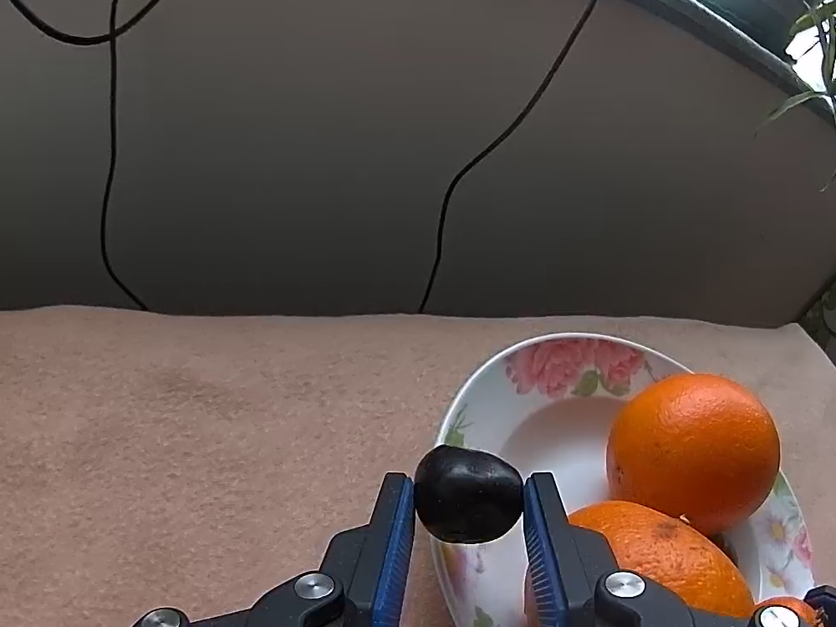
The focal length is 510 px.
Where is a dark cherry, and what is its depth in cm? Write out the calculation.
Position in the image: (467, 494)
Edges: (468, 449), (468, 544)
Span in pixels = 544 − 449 = 95 px
Real span ≈ 2.3 cm
Depth = focal length × real span / span in pixels = 510 × 2.3 / 95 = 12.3 cm
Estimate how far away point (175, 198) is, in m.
0.277
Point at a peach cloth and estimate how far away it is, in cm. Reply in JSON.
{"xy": [104, 452], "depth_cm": 14.2}
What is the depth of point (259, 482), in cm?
16.1
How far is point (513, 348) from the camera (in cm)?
19.9
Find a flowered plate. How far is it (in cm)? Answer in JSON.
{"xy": [479, 403], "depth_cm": 18.1}
